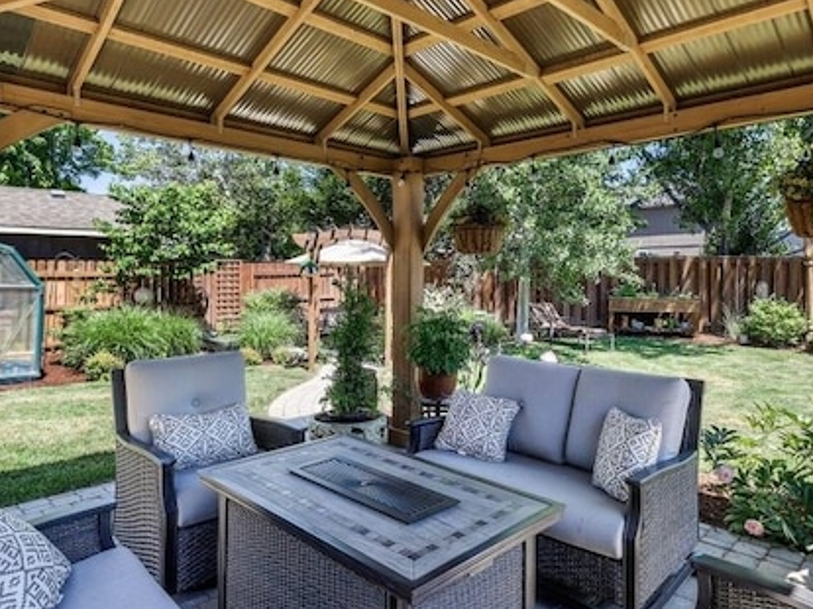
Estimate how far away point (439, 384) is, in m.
5.27
